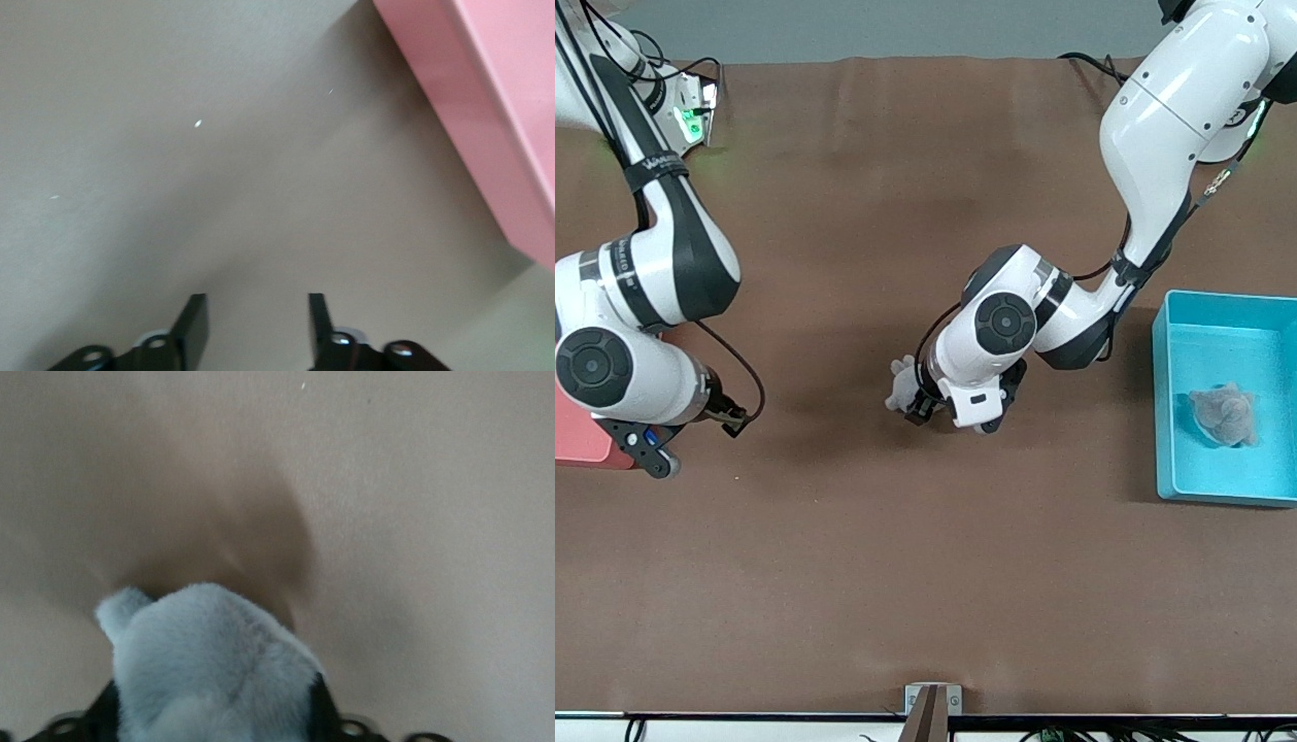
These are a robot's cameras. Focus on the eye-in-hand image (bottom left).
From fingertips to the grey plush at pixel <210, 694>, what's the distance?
It measures 4.7 cm.
